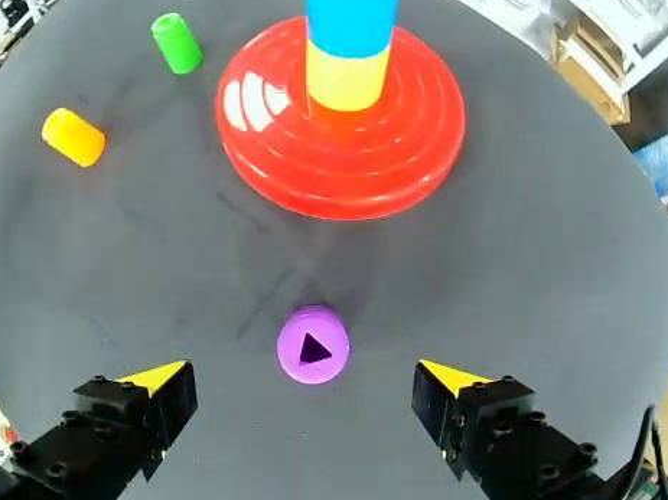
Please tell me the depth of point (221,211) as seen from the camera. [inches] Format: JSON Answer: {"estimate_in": 7.2}
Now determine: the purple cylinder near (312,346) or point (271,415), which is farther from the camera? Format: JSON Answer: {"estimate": "point (271,415)"}
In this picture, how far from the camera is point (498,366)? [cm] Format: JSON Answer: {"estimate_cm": 17.6}
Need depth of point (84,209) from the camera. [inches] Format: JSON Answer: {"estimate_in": 7.1}
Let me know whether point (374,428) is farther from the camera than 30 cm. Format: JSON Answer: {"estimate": false}
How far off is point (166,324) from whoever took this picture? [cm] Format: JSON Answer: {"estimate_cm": 17.2}
